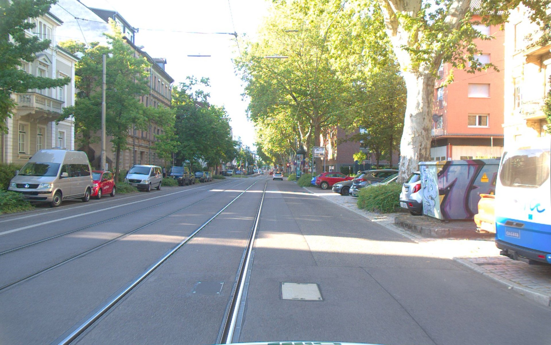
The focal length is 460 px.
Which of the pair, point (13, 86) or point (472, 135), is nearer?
point (13, 86)

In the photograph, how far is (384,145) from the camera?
5215cm

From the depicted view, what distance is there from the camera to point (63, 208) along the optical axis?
64.2ft

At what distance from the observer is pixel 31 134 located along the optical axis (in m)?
30.5

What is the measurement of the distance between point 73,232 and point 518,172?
994 cm

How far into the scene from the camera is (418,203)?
15147 mm

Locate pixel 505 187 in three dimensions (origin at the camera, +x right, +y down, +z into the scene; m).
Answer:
(3.77, 0.28, 7.74)

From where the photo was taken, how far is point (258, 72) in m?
47.0

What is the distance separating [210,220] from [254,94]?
132 ft

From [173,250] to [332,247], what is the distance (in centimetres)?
323

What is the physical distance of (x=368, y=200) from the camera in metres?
18.9

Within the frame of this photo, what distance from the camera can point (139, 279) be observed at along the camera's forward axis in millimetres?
6582

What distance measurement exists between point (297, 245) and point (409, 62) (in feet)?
39.0

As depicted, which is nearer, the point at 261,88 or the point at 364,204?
the point at 364,204

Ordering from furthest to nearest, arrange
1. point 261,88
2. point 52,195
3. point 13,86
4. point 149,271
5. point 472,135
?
point 261,88, point 472,135, point 52,195, point 13,86, point 149,271

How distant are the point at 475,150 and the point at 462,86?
241 inches

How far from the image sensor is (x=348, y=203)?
2346 cm

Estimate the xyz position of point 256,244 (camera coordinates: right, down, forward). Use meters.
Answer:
(-0.50, 1.52, 9.87)

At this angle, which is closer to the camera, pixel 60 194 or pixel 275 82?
pixel 60 194

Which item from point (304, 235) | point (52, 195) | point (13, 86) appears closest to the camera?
point (304, 235)

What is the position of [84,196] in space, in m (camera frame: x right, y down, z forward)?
(-9.66, 1.24, 22.91)

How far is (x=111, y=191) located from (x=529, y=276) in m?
24.2

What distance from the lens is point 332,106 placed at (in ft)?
152
